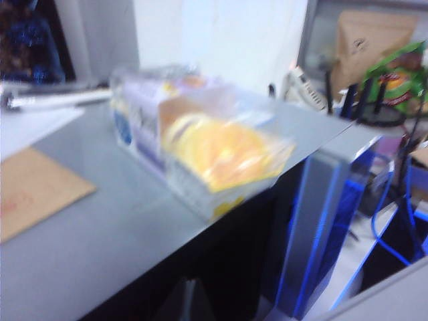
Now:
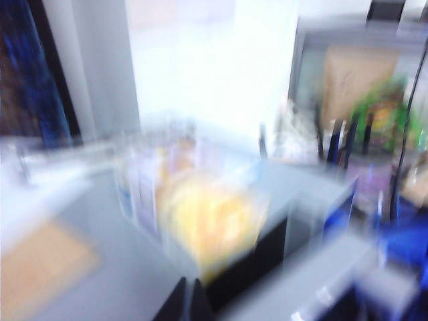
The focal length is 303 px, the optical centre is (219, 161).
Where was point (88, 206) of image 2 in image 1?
[80, 137]
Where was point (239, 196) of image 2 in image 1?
[259, 125]
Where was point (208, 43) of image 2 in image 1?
out of view
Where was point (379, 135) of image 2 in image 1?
[390, 107]
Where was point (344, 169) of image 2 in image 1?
hidden
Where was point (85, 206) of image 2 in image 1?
[77, 137]
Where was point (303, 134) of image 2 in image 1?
[310, 104]
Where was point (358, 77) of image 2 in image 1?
[372, 44]
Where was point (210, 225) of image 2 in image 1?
[225, 151]
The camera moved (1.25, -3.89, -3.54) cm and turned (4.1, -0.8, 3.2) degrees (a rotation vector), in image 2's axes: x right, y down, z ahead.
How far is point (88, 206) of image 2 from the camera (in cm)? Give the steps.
Same point in image 1: (80, 137)
Lens distortion: small
Without the rotation = (80, 137) rotated by (-4.1, 0.8, -3.2) degrees = (85, 166)
Disparity in y = 166 − 206 = -40 px
Pixels from centre = 166 − 161 = 5 px
Depth = (focal length × move down − pixels from centre × move ahead) ÷ disparity = (303 × (-3.89) − 5 × (-3.54)) ÷ (-40) = (-1178.67 − (-17.7)) ÷ (-40) = -1160.97 ÷ (-40) = 29.0 cm
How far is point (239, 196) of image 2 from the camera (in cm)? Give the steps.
Same point in image 1: (259, 125)
Lens distortion: small
Without the rotation = (259, 125) rotated by (-4.1, 0.8, -3.2) degrees = (262, 145)
Disparity in y = 145 − 196 = -51 px
Pixels from centre = 145 − 161 = -16 px
Depth = (focal length × move down − pixels from centre × move ahead) ÷ disparity = (303 × (-3.89) − (-16) × (-3.54)) ÷ (-51) = (-1178.67 − 56.64) ÷ (-51) = -1235.31 ÷ (-51) = 24.2 cm
